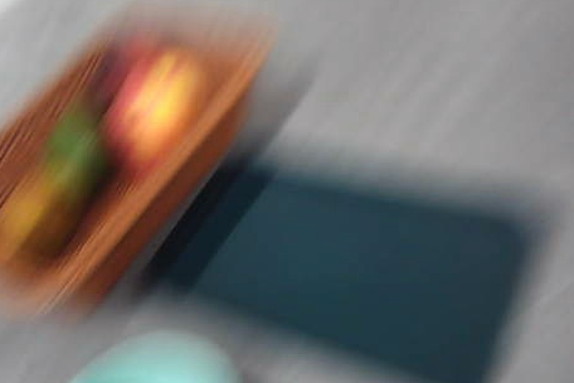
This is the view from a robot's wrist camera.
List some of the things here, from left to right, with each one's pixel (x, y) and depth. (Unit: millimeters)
green fruit: [77, 159]; 473 mm
red and yellow fruit: [163, 93]; 474 mm

